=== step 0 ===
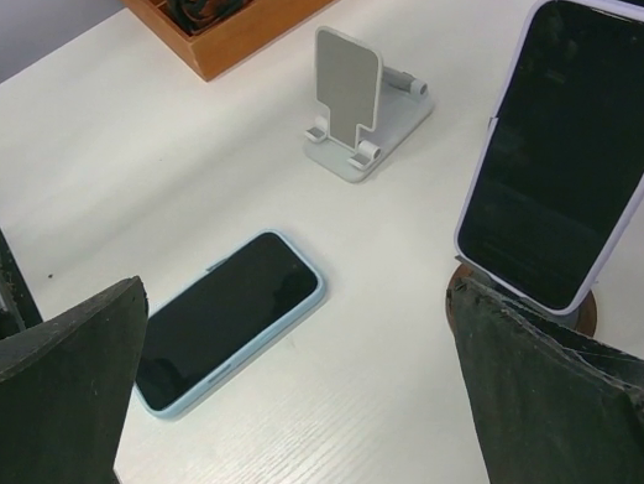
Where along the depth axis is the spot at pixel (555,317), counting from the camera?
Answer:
Approx. 28.9 cm.
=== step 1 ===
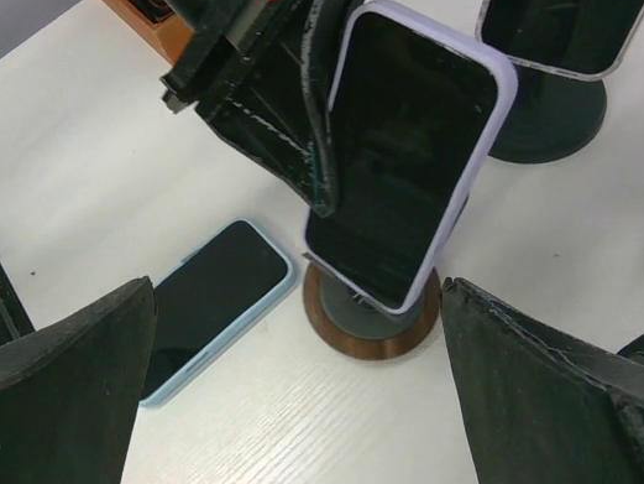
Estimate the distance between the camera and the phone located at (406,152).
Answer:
Approx. 23.4 cm.
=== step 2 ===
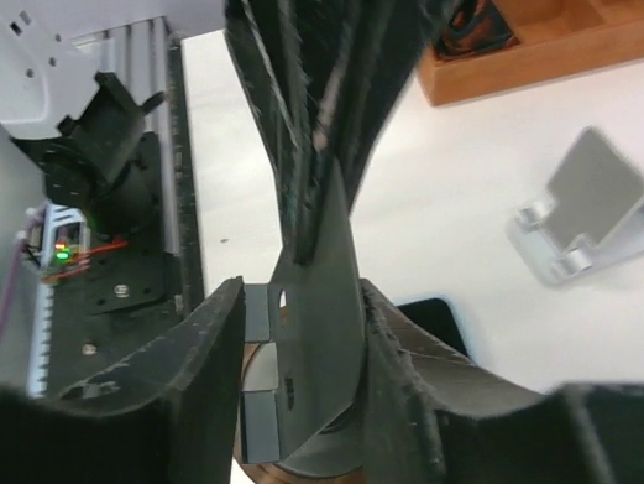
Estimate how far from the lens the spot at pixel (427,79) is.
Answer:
Approx. 51.6 cm.
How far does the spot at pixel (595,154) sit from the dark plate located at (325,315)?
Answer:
Approx. 29.9 cm.
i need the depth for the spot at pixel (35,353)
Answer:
Approx. 42.9 cm.
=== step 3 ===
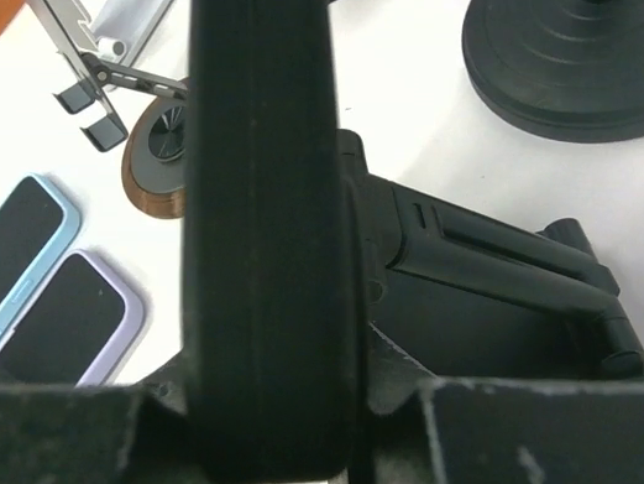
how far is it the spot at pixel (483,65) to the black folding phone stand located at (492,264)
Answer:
Approx. 12.1 cm.
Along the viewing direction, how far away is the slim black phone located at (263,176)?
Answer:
Approx. 6.4 cm.
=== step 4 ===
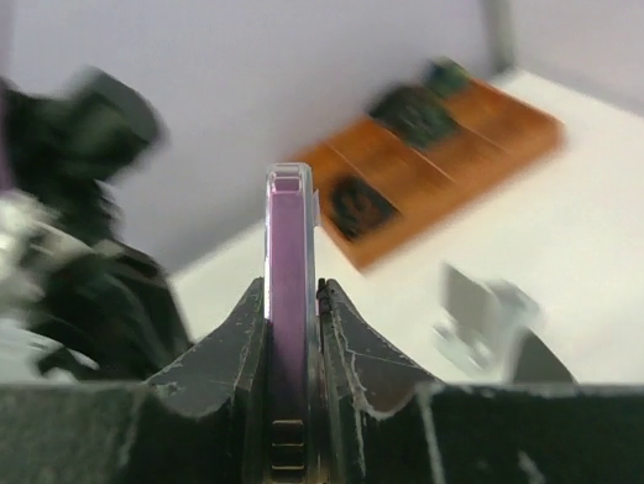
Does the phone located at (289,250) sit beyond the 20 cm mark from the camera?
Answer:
No.
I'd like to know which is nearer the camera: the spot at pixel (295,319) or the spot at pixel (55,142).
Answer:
The spot at pixel (295,319).
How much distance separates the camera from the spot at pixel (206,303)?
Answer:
Approx. 78.9 cm.
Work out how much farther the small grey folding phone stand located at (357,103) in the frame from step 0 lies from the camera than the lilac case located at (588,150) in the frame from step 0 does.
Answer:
Approx. 16.8 cm.
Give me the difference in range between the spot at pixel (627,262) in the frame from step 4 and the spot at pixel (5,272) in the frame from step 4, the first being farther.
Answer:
Approx. 32.8 cm.
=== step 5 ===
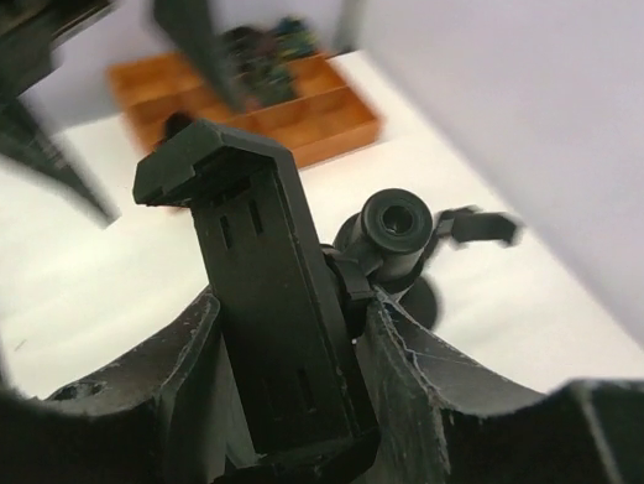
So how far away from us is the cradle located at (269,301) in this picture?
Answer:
Approx. 11.5 cm.
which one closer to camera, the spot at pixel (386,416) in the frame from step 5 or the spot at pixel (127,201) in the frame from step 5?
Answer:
The spot at pixel (386,416) in the frame from step 5.
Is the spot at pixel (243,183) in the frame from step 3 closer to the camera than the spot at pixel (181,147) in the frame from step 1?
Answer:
Yes.
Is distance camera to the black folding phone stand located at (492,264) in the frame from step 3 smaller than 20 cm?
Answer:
Yes.
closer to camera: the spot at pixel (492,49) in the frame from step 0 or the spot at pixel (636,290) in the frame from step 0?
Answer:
The spot at pixel (636,290) in the frame from step 0.
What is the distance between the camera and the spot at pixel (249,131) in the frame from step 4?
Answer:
Approx. 83.7 cm.
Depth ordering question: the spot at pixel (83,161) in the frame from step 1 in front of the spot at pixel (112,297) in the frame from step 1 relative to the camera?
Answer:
No.
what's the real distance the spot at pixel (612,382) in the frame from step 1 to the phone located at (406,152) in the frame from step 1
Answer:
Approx. 16.8 cm.
